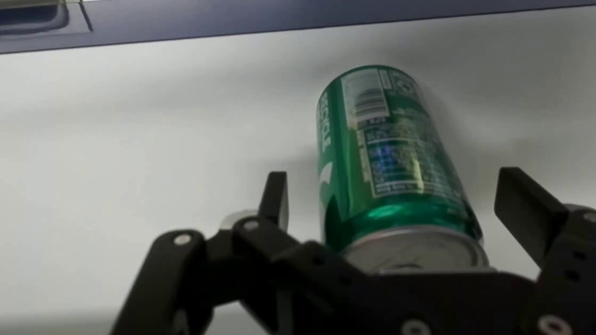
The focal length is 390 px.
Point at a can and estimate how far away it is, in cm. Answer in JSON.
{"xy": [399, 222], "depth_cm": 12.1}
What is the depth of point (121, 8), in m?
0.224
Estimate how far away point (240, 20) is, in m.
0.194
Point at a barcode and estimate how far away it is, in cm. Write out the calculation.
Pixel: (364, 92)
Edge pixels: (346, 100), (382, 91)
Size in pixels = √((382 - 346)² + (100 - 91)²) = 37 px
Physical size ≈ 1.6 cm
Depth = focal length · physical size / size in pixels = 390 · 1.6 / 37 = 16.9 cm
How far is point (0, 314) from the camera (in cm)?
31.1
